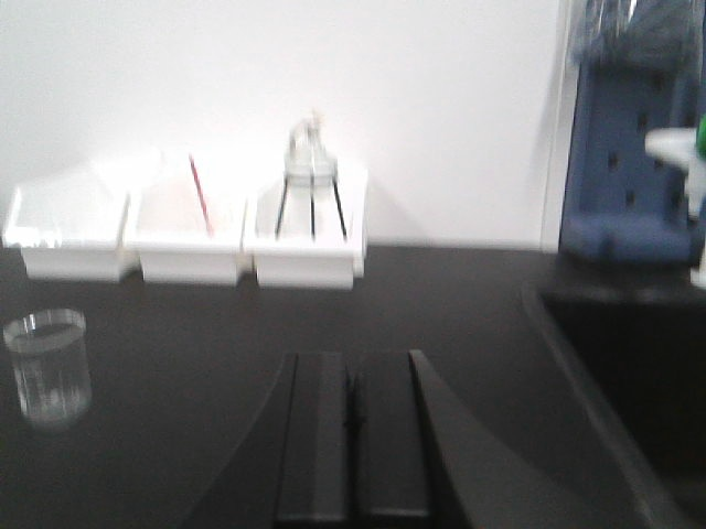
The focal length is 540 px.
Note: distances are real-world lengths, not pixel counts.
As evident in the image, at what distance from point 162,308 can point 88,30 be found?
49.1cm

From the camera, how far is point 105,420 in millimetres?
457

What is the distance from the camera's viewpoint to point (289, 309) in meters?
0.67

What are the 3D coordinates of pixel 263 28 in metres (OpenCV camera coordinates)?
(-0.137, -0.337, 0.843)

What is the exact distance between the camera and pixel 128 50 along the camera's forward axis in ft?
2.84

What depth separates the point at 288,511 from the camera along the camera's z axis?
6.9 centimetres

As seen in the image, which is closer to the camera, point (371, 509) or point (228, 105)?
point (371, 509)

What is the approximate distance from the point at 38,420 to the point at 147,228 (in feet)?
1.16

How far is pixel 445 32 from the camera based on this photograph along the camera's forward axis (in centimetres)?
82.9

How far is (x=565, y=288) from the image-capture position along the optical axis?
29.07 inches

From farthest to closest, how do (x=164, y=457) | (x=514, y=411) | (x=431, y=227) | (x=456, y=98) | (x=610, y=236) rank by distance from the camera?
(x=431, y=227)
(x=456, y=98)
(x=610, y=236)
(x=514, y=411)
(x=164, y=457)

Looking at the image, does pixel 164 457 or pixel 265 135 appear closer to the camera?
pixel 164 457

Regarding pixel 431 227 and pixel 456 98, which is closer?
pixel 456 98

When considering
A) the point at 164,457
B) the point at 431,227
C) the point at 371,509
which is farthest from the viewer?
the point at 431,227

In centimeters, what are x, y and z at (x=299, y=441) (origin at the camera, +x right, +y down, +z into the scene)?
(-0.8, 3.0, 8.5)

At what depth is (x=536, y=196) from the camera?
89.7cm

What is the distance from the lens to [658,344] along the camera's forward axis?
0.62 meters

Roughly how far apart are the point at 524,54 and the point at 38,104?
0.78 m

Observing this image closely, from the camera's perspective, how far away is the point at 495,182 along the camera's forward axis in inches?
35.23

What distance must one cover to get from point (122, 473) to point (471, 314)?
0.41 meters

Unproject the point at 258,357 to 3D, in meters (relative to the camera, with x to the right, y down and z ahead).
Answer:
(-0.095, 0.113, 0.557)

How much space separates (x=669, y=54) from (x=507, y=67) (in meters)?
0.21
